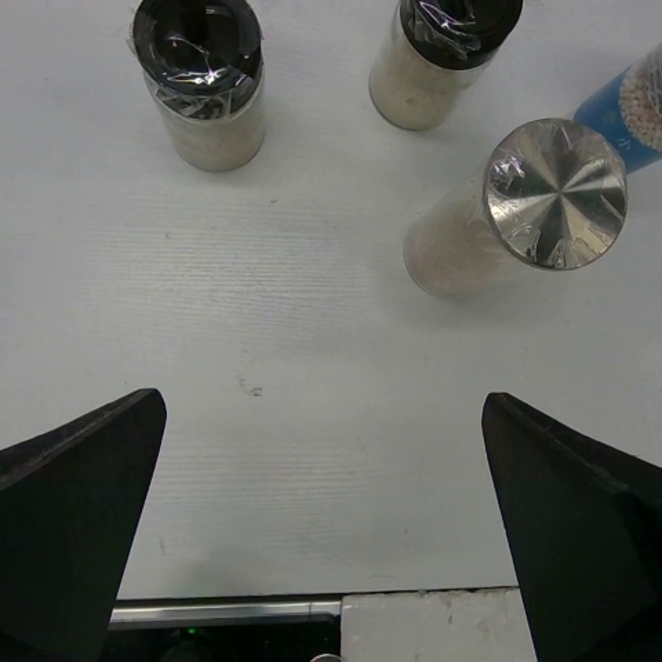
The horizontal offset in the image from the tool tip to the plain silver-lidded jar at <537, 200> is 88 mm to the right.
